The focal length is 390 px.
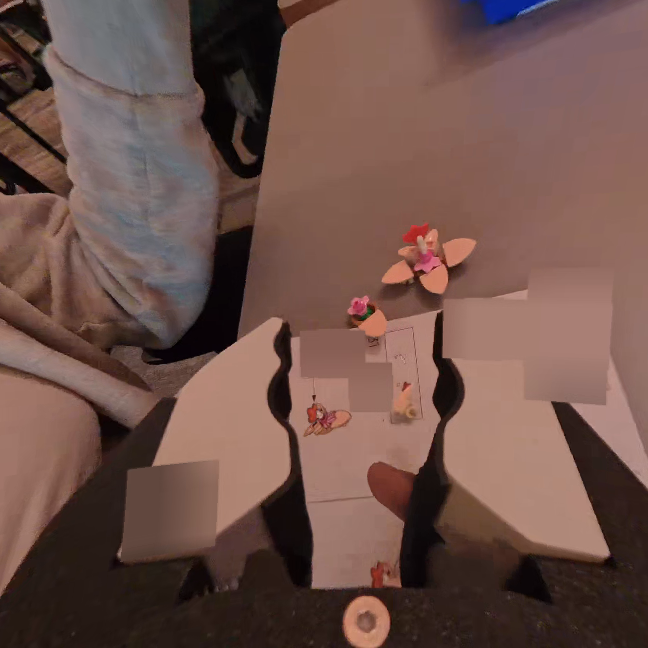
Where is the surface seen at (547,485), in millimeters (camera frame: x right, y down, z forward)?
(41, 30, 65)

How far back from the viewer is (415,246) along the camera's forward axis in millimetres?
234

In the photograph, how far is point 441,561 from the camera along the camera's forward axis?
0.148 m

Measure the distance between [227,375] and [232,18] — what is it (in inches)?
30.32

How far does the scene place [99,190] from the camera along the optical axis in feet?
0.907

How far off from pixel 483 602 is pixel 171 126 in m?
0.278

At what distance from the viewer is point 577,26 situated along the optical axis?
282mm

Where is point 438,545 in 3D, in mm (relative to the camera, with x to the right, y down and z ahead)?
(50, 95, 154)

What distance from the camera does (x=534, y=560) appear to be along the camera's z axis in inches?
2.14

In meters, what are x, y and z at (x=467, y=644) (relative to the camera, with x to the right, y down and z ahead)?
(0.018, 0.039, 0.043)

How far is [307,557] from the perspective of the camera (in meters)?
0.187

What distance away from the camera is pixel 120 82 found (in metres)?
0.239

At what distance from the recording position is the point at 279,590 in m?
0.053

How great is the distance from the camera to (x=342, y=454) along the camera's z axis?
20.6cm
